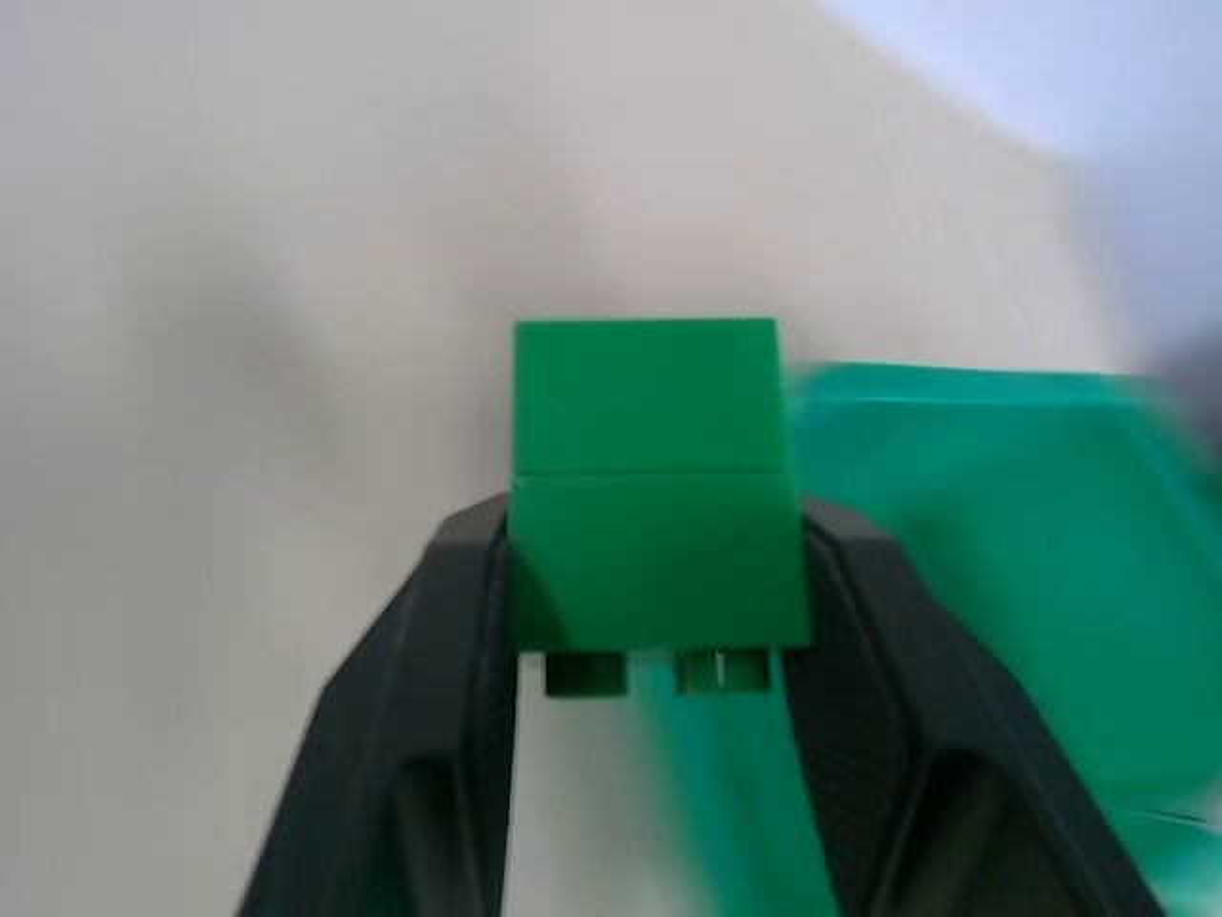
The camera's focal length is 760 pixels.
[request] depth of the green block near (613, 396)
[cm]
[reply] 8.5 centimeters
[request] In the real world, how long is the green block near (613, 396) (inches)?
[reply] 1.2 inches
